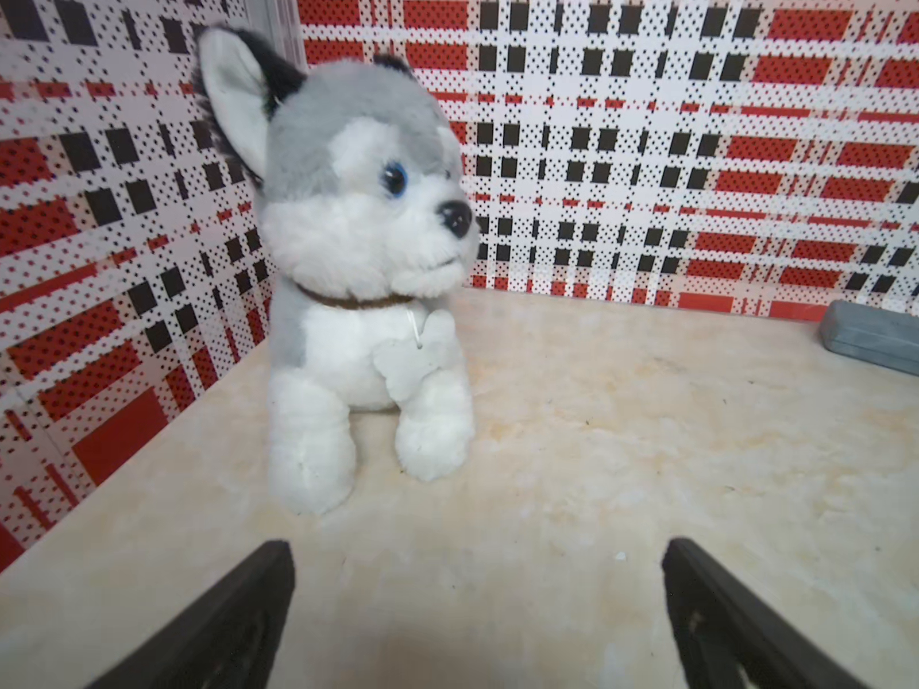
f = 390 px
Query: how do i move the hand so it points straight at the plush husky @ 358,268, left/right and up/down
Result: left: 0.055 m, up: 0.034 m
Query: How much farther forward along the tool axis is the plush husky @ 358,268 than the fingertips?
Result: 0.115 m
